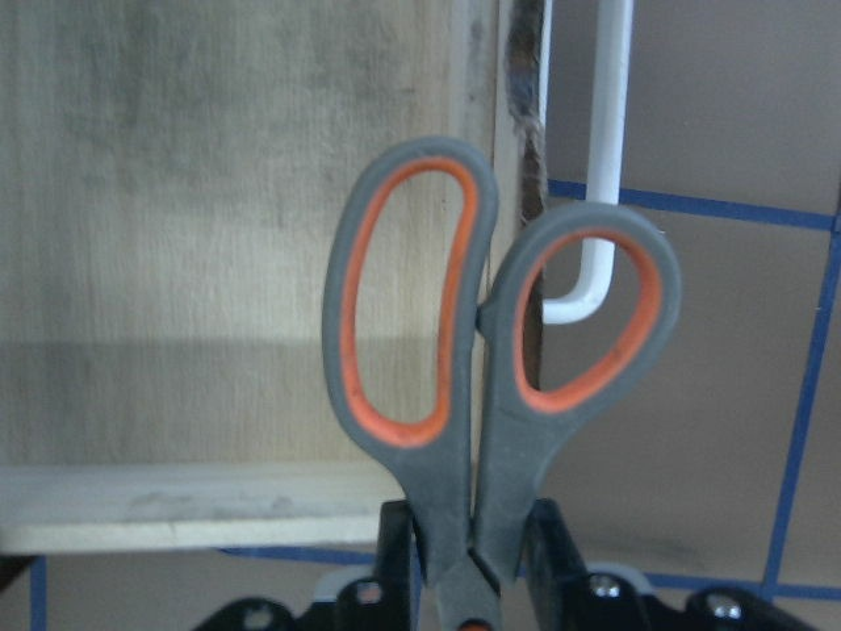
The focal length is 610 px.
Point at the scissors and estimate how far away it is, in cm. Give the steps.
Position in the image: (468, 539)
Endpoints: (323, 295), (569, 437)
Size in the image = √((569 - 323)² + (437 - 295)²) = 284 px
True size ≈ 6.6 cm
Distance from the camera = focal length × true size / size in the image = 610 × 6.6 / 284 = 14.2 cm
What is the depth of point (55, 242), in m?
0.229
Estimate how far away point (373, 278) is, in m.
0.245
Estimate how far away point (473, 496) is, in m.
0.146
